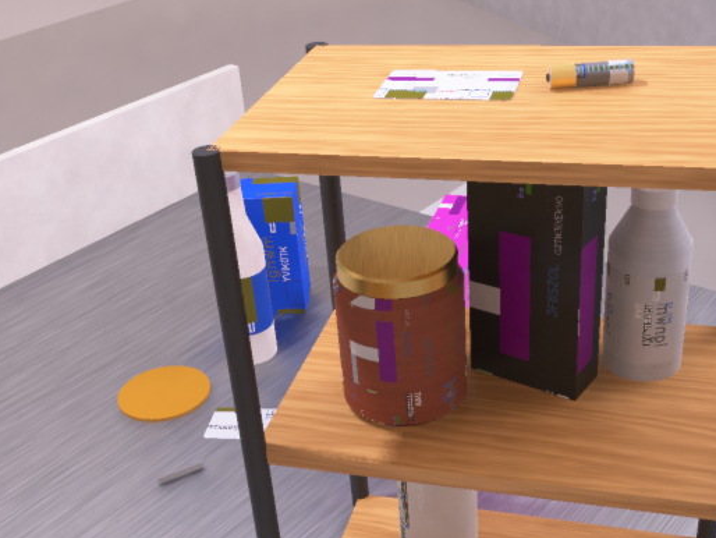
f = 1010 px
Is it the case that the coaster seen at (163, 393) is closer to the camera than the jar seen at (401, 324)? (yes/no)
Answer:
no
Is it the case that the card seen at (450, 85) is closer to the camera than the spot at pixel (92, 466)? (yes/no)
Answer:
yes
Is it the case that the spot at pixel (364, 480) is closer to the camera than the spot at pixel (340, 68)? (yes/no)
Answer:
no
